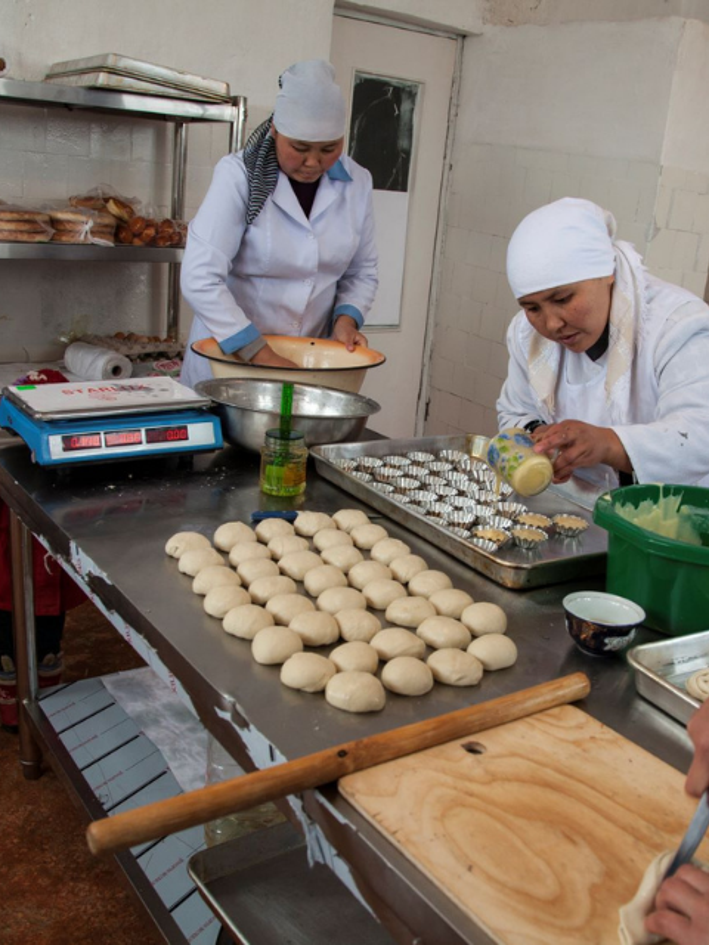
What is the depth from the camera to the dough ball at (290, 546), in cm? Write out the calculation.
Opposite edges: (270, 553), (307, 540)
True span parallel to the image plane ≈ 7.6 cm
Apparent span = sqrt((307 - 270)^2 + (553 - 540)^2) = 39 px
Focal length ≈ 940 px
Distance from the camera = focal length * true span / apparent span = 940 * 7.6 / 39 = 183.2 cm
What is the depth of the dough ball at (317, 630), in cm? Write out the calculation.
Opposite edges: (288, 625), (339, 625)
True span parallel to the image plane ≈ 8.1 cm
Apparent span = 339 - 288 = 51 px
Distance from the camera = focal length * true span / apparent span = 940 * 8.1 / 51 = 149.3 cm
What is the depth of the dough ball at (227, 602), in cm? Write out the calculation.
Opposite edges: (202, 603), (251, 602)
True span parallel to the image plane ≈ 7.9 cm
Apparent span = sqrt((251 - 202)^2 + (603 - 602)^2) = 49 px
Distance from the camera = focal length * true span / apparent span = 940 * 7.9 / 49 = 151.6 cm
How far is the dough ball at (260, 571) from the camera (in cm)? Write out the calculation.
Opposite edges: (238, 575), (275, 562)
True span parallel to the image plane ≈ 6.9 cm
Apparent span = sqrt((275 - 238)^2 + (575 - 562)^2) = 39 px
Distance from the camera = focal length * true span / apparent span = 940 * 6.9 / 39 = 166.3 cm
